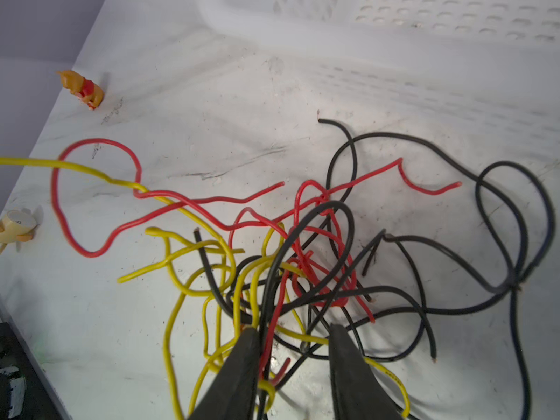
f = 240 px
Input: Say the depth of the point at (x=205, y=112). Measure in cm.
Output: About 26.3cm.
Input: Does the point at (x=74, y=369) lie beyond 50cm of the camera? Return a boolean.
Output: False
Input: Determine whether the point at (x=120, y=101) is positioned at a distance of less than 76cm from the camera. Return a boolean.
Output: True
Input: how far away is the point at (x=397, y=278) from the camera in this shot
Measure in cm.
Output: About 15.8cm.
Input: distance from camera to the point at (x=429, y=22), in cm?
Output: About 17.3cm.
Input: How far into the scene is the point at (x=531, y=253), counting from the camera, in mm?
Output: About 131mm.
